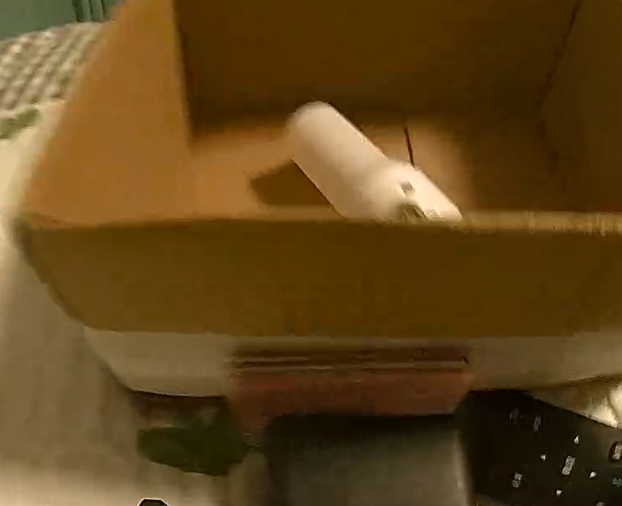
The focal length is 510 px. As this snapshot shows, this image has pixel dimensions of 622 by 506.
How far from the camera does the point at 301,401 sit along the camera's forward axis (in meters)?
0.14

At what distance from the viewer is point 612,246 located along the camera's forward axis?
10.7cm

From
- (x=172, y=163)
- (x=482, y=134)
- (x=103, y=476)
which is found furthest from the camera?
(x=482, y=134)

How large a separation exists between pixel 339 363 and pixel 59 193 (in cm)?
9.1

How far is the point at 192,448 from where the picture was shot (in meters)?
0.17

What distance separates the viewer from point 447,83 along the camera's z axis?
0.28 m

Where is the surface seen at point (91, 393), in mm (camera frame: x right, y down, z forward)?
(-88, 51, 182)

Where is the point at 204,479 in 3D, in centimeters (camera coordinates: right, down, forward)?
(-4.0, 8.0, 16.7)

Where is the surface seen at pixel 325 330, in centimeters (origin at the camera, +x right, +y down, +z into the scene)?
(0.4, 2.0, 13.2)

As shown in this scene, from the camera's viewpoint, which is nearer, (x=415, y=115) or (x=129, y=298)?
(x=129, y=298)

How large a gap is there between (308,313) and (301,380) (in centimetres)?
2.3

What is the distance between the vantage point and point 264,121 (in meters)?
0.29

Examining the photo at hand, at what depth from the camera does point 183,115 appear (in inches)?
10.34

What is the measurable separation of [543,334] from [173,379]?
0.381 feet

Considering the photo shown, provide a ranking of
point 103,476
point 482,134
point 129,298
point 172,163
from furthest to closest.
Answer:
1. point 482,134
2. point 172,163
3. point 103,476
4. point 129,298

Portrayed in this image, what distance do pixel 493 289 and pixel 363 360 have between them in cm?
4.2

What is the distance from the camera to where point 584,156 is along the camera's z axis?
0.24m

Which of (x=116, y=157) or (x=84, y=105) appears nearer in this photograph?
(x=84, y=105)

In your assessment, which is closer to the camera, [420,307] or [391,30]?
[420,307]

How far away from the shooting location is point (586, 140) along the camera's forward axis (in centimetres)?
24.1

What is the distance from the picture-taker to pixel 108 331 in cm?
13.6

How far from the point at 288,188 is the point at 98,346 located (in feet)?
0.45

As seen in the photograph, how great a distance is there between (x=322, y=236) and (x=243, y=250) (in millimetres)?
18
